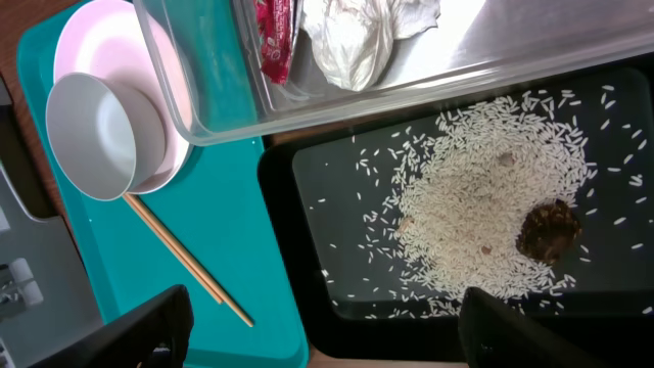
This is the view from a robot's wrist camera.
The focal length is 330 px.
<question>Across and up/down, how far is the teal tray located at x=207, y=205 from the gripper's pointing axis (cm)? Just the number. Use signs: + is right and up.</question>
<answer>(-12.1, -9.3)</answer>
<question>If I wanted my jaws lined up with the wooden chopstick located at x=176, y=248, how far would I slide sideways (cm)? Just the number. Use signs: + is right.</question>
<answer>-16.5</answer>
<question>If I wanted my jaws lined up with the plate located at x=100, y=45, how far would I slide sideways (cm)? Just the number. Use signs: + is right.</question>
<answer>-22.6</answer>
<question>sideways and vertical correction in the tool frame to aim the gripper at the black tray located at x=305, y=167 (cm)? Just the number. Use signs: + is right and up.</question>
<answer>(-1.8, -3.7)</answer>
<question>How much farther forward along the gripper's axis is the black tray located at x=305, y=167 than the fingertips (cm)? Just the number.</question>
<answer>19.7</answer>
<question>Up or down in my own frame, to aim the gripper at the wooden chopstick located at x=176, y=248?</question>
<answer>down</answer>
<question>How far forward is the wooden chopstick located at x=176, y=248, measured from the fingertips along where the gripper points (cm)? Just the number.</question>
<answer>22.9</answer>
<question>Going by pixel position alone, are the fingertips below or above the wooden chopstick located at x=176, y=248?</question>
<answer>below</answer>
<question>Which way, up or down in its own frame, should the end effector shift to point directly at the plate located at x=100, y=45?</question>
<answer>up</answer>
